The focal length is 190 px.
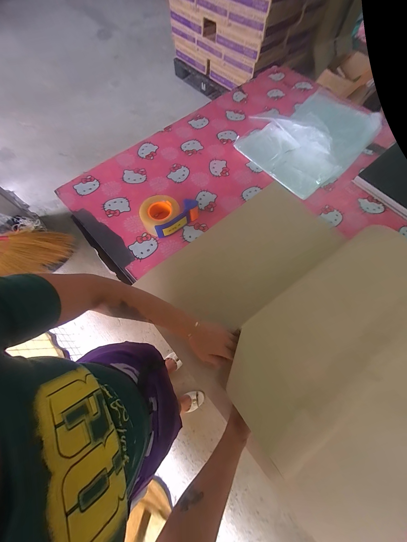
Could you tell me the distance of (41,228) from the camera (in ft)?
4.050

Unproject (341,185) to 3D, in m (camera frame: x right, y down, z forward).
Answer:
(0.508, -0.315, 0.715)

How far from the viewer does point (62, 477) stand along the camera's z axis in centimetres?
17.5

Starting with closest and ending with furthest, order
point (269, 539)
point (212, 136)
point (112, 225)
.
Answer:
point (112, 225)
point (212, 136)
point (269, 539)

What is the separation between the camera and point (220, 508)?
0.311 metres

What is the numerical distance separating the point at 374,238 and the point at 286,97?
33.25 inches

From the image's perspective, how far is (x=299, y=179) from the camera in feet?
2.323

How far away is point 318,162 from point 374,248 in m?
0.388

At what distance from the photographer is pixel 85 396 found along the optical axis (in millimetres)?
229

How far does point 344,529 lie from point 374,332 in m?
0.481

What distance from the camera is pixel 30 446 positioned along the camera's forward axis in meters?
0.169

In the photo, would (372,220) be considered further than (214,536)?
Yes

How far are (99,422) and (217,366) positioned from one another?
0.282 metres

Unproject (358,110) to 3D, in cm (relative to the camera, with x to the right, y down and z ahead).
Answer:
(71.0, -73.8, 89.4)

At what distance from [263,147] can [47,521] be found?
986 mm

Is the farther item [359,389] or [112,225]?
[112,225]

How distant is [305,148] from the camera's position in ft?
2.425

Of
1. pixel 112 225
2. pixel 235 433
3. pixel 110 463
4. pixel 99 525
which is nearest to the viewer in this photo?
pixel 99 525

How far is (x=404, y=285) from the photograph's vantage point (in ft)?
1.699

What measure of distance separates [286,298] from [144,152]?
0.751m

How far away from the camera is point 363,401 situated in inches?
16.12

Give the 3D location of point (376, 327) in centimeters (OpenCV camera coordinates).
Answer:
(41.8, 13.7, 47.1)

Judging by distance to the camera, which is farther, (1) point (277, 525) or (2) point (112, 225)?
(1) point (277, 525)
